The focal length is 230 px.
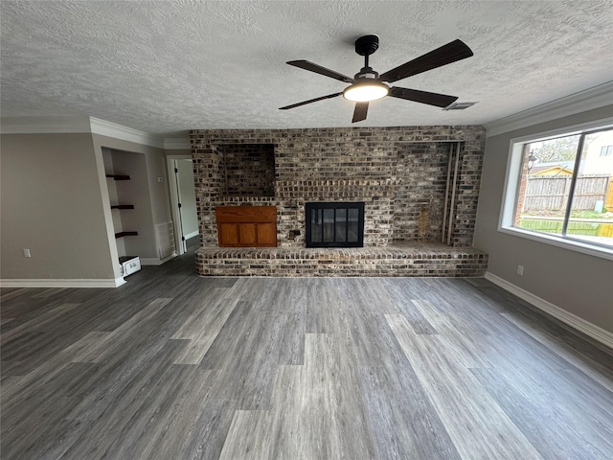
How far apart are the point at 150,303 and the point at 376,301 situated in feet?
9.73

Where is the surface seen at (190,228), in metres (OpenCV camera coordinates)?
(-3.15, -0.04, 6.25)

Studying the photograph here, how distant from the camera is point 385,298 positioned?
3.11m

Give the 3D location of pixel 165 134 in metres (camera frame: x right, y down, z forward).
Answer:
(-2.60, -1.75, 4.25)

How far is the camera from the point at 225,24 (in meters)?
1.34

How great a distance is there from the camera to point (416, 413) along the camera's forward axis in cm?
153

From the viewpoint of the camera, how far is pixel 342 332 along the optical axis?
2389 millimetres

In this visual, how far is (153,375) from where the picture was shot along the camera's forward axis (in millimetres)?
1878

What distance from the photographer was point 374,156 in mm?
4035

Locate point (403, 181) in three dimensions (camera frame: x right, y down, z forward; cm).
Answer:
(189, -94, 450)

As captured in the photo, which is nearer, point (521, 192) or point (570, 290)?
point (570, 290)

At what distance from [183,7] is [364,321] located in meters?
2.88

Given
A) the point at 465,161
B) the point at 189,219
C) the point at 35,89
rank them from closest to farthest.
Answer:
the point at 35,89 → the point at 465,161 → the point at 189,219

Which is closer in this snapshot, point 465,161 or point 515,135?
point 515,135

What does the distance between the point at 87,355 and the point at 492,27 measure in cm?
398

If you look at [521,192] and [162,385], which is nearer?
[162,385]

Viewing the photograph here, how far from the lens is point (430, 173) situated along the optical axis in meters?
4.45

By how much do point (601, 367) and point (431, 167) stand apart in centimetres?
345

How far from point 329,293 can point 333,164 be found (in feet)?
7.25

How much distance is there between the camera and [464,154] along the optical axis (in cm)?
392

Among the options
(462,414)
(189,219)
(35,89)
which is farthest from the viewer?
(189,219)

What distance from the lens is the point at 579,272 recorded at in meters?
2.43

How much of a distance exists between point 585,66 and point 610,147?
1.05 meters
